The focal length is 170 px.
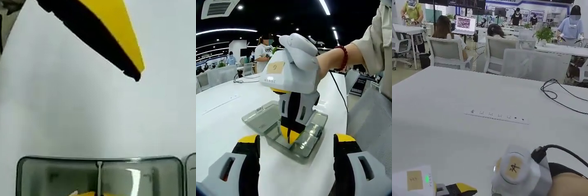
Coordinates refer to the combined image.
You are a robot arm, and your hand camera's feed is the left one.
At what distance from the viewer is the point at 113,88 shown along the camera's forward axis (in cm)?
18.3

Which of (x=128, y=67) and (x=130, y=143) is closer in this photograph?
(x=128, y=67)

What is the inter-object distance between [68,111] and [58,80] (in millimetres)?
40

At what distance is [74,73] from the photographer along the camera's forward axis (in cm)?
19.4

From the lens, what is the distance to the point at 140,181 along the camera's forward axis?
139 millimetres

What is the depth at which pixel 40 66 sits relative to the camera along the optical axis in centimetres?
20.1

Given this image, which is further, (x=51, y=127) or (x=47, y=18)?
(x=47, y=18)

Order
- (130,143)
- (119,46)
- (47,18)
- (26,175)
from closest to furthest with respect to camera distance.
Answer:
(119,46), (26,175), (130,143), (47,18)

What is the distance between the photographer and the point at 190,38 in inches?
8.52

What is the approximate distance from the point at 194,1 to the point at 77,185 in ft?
1.178

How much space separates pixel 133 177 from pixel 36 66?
164 millimetres

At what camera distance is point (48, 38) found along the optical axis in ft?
0.731

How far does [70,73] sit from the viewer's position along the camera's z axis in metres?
0.194

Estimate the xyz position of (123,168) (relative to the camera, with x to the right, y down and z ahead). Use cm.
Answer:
(2.3, 6.2, 14.5)

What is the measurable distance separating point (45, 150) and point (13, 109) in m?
0.063

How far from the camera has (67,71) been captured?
0.196m

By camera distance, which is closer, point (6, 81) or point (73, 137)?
point (73, 137)

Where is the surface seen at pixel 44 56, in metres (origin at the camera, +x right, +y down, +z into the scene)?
(-0.068, -0.053, 0.208)

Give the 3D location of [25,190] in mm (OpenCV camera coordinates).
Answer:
(-54, 66, 105)

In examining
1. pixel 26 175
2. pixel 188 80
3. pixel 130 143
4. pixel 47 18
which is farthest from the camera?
pixel 47 18

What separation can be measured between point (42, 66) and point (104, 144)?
117mm

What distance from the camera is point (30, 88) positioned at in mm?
188

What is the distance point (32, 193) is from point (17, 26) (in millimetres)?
243
